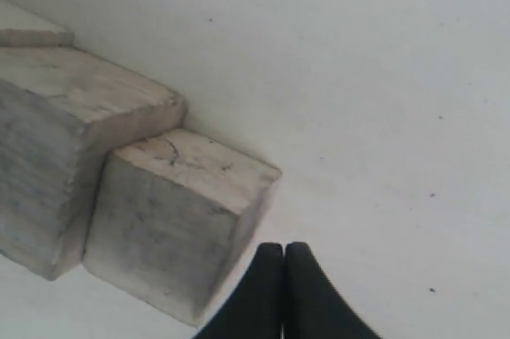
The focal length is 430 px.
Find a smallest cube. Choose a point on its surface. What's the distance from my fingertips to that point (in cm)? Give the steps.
Where the fingertips would meet: at (279, 270), depth ≈ 12.0 cm
Smallest cube: at (172, 222), depth ≈ 11.1 cm
Forward = object depth − fingertip depth = 11.1 − 12.0 = -0.9 cm
Right of the fingertips ≈ -2.7 cm
Down from the fingertips ≈ -1.5 cm
Distance = √(forward² + right² + down²) = √((-0.9)² + (-2.7)² + (-1.5)²) = 3.2 cm
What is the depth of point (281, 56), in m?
0.13
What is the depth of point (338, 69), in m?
0.12
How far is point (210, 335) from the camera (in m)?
0.07
